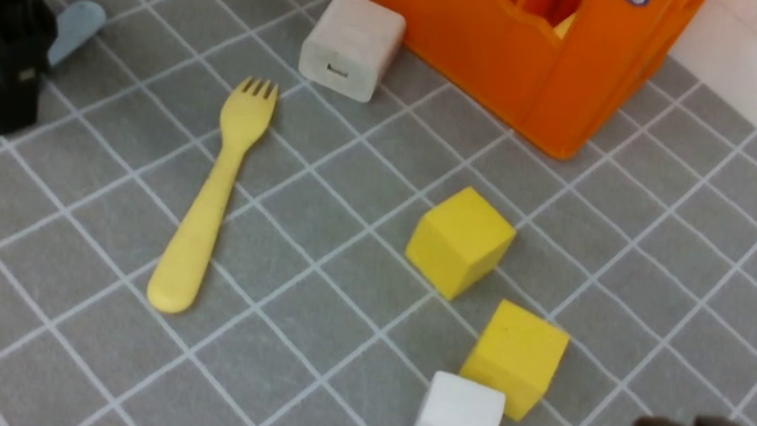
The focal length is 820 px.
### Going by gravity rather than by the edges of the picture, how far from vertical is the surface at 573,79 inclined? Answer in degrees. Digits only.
0

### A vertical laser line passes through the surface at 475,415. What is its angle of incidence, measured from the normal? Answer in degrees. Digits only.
4

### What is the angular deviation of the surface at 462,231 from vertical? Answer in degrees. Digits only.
88

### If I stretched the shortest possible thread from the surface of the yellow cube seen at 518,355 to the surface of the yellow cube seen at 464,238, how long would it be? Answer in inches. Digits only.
1

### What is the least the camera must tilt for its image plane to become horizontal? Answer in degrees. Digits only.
37

